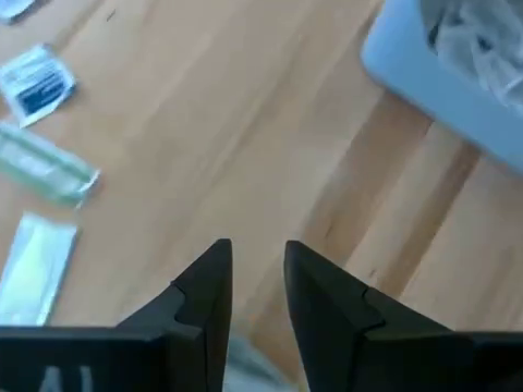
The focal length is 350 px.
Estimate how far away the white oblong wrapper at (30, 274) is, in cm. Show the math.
Real span ≈ 4.2 cm
Endpoints: (5, 265), (60, 285)
Span in the image = √((60 − 5)² + (285 − 265)²) = 59 px
Distance = focal length × real span / span in the image = 350 × 4.2 / 59 = 24.9 cm
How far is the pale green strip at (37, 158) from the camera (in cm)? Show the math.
Real span ≈ 3.6 cm
Endpoints: (24, 184), (48, 140)
Span in the image = √((48 − 24)² + (184 − 140)²) = 50 px
Distance = focal length × real span / span in the image = 350 × 3.6 / 50 = 25.2 cm
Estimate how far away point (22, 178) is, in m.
0.254
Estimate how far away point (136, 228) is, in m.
0.252
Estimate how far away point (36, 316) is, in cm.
23.9
